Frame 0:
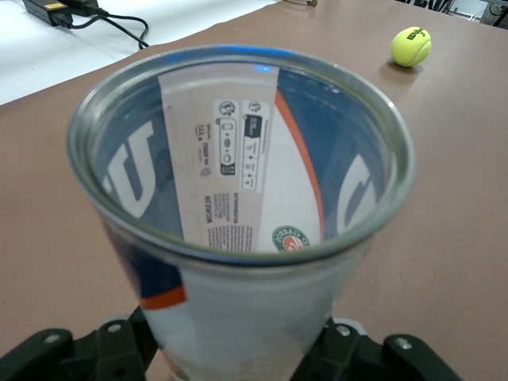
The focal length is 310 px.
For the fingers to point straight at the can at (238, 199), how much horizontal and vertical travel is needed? That's 0.2 centimeters right and 6.1 centimeters up.
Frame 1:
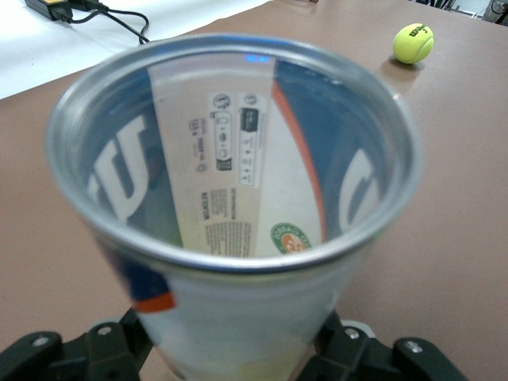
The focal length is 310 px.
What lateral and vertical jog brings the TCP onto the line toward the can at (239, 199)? 0.2 centimeters right and 6.0 centimeters up, roughly.
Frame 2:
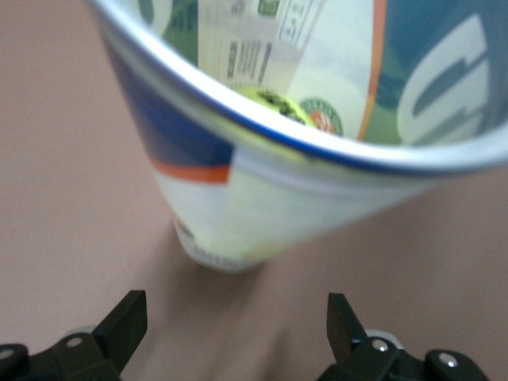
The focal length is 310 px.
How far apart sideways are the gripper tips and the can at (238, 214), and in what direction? Approximately 0.6 centimeters right.
